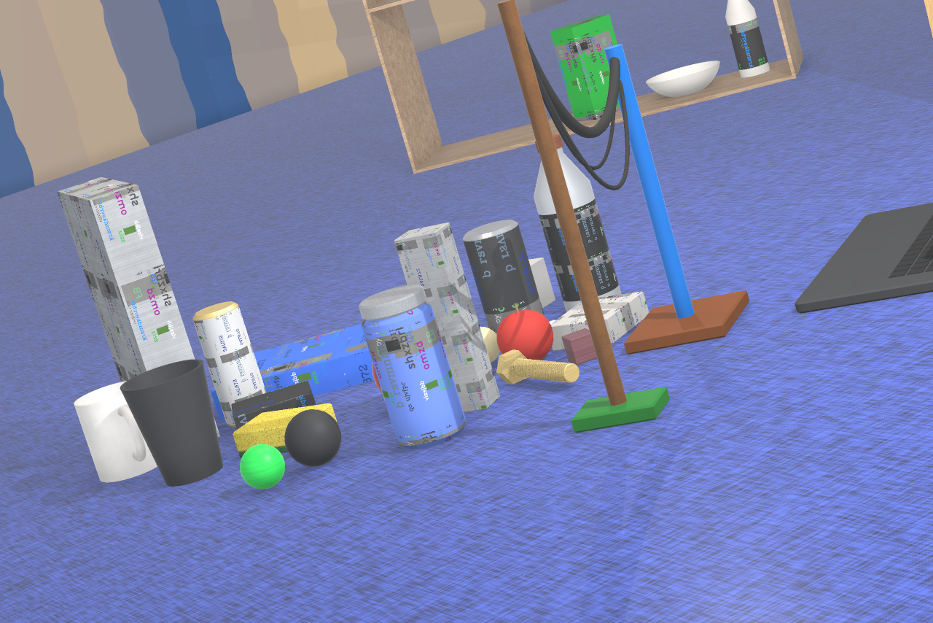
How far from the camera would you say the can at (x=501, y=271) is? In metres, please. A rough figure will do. 2.3
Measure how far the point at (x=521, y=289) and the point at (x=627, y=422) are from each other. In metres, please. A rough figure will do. 0.5
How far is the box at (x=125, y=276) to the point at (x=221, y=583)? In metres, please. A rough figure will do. 0.5
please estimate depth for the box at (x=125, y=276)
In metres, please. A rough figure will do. 2.2
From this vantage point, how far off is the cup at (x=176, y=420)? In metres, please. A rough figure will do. 2.1
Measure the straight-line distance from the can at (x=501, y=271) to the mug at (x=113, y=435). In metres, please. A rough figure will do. 0.5
